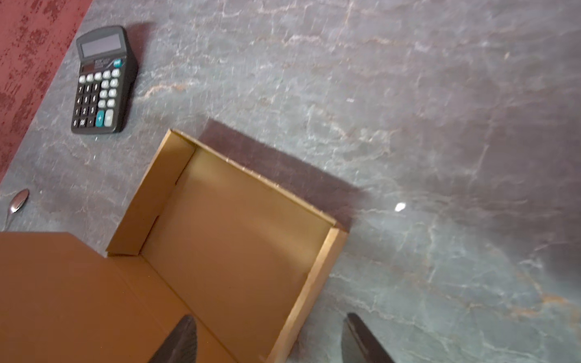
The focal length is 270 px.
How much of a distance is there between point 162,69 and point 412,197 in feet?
1.156

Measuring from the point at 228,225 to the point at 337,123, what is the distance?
140 mm

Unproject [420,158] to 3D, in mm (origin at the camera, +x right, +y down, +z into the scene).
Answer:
(99, -17, 223)

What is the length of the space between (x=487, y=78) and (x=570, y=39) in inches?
2.00

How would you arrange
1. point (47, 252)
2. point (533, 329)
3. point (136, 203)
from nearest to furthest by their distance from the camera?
point (533, 329) < point (47, 252) < point (136, 203)

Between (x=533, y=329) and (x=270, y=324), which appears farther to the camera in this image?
(x=270, y=324)

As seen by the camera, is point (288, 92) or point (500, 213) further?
point (288, 92)

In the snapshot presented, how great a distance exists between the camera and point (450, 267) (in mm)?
200

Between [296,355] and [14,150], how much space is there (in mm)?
703

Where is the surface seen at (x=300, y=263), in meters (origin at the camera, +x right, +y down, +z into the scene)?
(0.008, 0.065, 0.237)

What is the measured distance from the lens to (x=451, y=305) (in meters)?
0.195

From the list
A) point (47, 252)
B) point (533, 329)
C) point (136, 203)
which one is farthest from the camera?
point (136, 203)

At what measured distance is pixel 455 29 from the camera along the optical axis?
235 millimetres

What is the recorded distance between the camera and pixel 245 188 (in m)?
0.275

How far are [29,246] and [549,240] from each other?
379 millimetres

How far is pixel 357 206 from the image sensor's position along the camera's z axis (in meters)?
0.232

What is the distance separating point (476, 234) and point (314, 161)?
12.8cm

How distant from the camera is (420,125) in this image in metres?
0.228

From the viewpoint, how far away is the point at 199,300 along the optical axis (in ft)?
0.869

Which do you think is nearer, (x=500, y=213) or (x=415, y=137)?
(x=500, y=213)

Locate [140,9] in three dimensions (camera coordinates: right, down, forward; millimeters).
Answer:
(-251, -269, 432)

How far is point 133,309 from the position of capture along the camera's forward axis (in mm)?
214

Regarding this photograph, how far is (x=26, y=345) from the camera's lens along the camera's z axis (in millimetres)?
136
